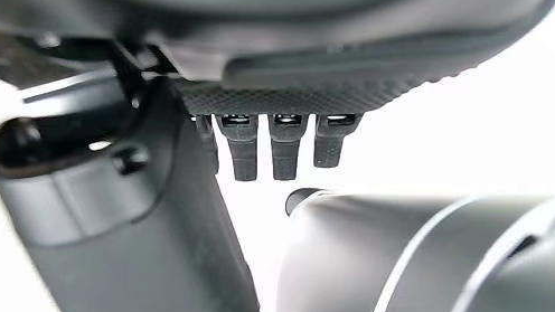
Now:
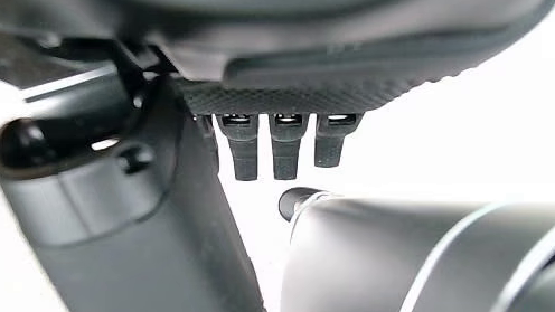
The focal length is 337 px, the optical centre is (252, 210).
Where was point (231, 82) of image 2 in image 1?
on the gripper
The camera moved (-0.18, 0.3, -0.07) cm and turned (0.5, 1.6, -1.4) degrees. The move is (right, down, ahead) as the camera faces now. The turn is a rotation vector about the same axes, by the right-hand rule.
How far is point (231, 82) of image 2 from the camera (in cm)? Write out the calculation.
In image 1: it moves with the camera, so can't triangulate
Estimated depth: about 6.7 cm
